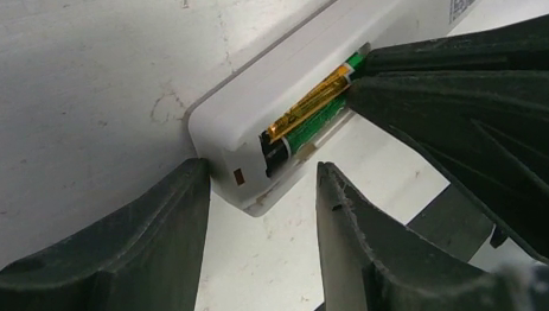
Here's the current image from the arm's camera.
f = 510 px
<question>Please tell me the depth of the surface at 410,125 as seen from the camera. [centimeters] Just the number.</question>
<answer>15.1</answer>
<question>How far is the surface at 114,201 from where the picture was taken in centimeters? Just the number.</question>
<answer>13.9</answer>
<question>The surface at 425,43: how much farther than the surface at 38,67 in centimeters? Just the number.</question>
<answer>4.5</answer>
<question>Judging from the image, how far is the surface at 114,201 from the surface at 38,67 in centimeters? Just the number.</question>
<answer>4.4</answer>
